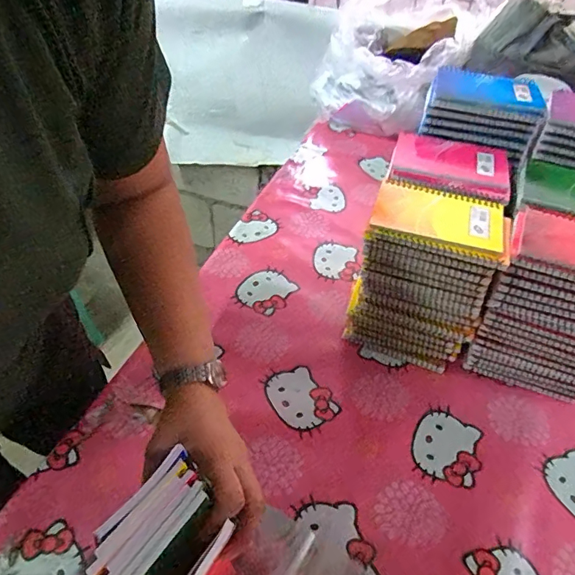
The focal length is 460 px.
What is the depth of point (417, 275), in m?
0.500
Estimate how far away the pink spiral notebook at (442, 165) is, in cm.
54.9
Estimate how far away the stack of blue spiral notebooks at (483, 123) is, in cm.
59.2
